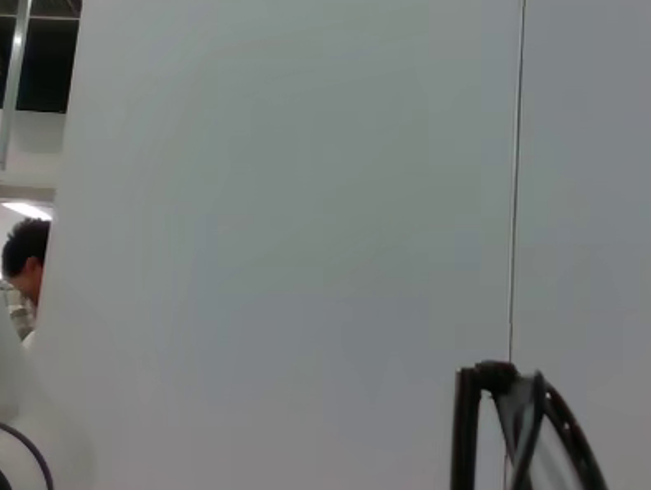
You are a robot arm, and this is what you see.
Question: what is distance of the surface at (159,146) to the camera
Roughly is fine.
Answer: 821 mm

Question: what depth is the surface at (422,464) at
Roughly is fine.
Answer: 721 mm

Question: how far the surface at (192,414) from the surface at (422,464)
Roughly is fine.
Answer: 178 mm

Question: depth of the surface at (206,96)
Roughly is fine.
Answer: 821 mm

